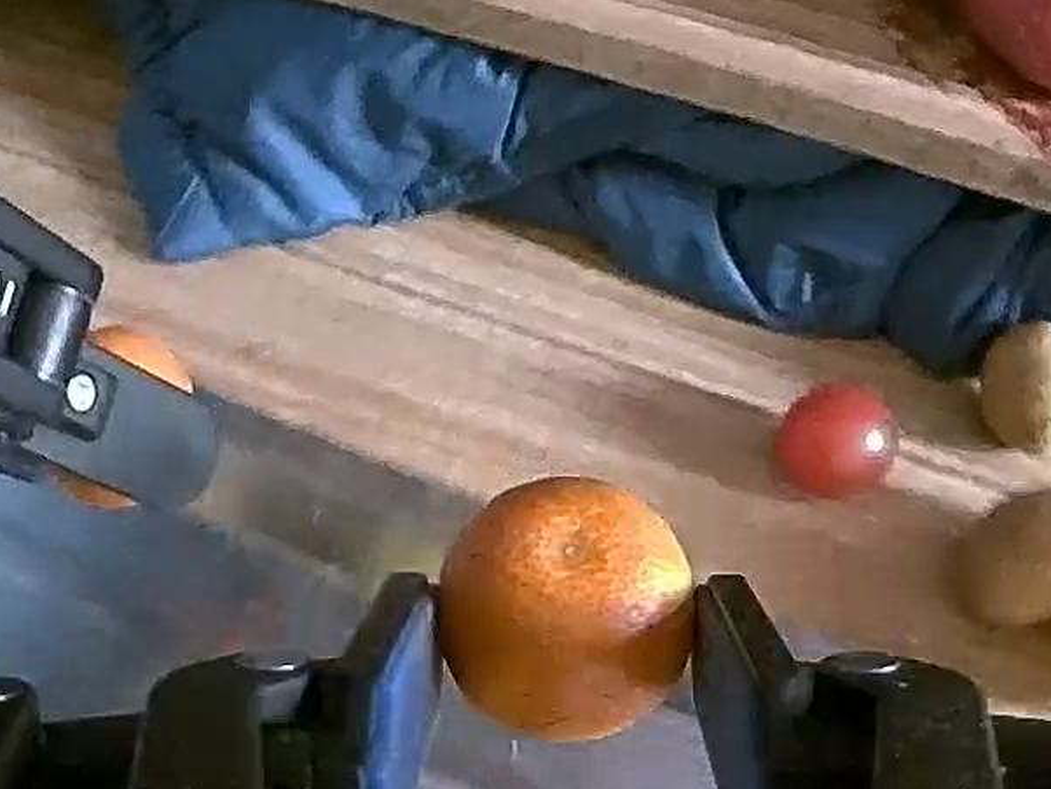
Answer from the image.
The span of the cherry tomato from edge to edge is 24 mm.
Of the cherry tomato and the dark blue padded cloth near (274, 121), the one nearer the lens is the cherry tomato.
